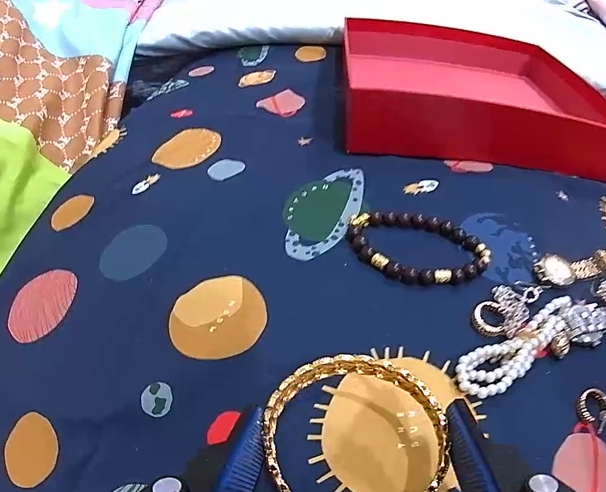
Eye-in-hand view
Question: What is the distance between the camera and the gold watch at pixel column 573, row 268 (cm)?
Answer: Depth: 18.6cm.

Question: From this vantage point, how far off is the navy planet-print bedspread at pixel column 107, row 376 (cm)?
Answer: 15.4cm, roughly.

Question: How far is point column 52, row 447 from where the picture was taken (cm)?
Answer: Roughly 12.9cm from the viewpoint.

